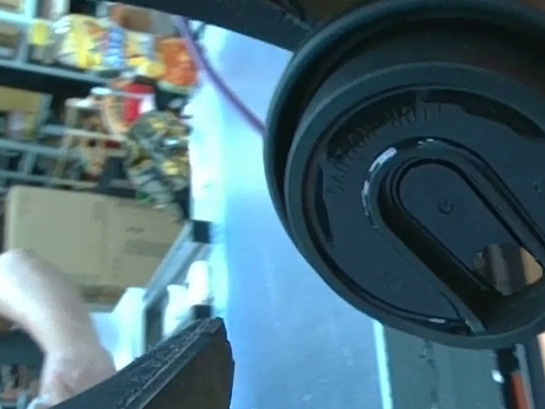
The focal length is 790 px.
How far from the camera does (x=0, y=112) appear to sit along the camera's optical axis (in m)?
4.665

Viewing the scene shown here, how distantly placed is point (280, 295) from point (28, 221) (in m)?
3.168

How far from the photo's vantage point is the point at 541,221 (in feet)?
0.528

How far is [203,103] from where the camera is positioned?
109.6 cm

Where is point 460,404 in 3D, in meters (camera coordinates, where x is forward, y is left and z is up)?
(0.459, -0.113, -0.120)

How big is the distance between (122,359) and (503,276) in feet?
3.450

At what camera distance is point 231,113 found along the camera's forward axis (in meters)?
0.971

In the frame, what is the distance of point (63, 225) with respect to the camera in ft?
12.382

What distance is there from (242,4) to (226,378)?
118 mm

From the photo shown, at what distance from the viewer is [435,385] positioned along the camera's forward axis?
0.484 m

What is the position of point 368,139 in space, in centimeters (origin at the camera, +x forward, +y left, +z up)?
(16.5, -2.1, 1.3)

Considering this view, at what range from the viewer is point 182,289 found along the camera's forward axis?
1023mm

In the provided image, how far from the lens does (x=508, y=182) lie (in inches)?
6.28

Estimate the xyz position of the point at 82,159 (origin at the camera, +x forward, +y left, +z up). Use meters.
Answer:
(4.661, 1.032, 0.244)

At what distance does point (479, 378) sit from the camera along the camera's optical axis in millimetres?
448

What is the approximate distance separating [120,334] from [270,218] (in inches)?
19.00
